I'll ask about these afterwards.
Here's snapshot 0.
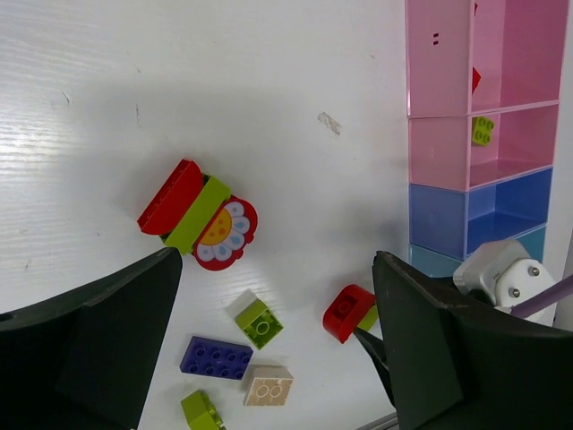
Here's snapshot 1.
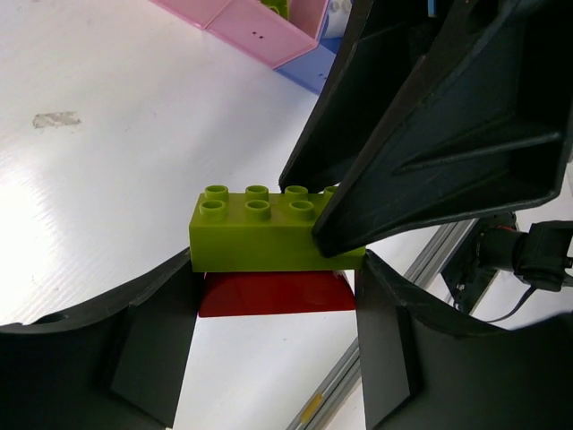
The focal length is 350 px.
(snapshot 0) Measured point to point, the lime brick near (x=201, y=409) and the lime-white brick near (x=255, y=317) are 0.094 m apart.
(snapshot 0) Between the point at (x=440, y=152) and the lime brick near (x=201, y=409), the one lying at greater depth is the point at (x=440, y=152).
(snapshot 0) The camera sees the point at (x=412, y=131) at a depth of 0.393 m.
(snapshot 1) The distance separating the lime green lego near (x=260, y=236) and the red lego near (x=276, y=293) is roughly 0.027 m.
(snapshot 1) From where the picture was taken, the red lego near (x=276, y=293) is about 0.136 m away.
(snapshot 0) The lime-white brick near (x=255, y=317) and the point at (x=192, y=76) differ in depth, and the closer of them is the point at (x=192, y=76).
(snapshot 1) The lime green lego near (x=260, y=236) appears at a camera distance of 0.123 m.
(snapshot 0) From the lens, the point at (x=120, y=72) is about 0.251 m away.
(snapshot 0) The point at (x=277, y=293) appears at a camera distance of 0.355 m.
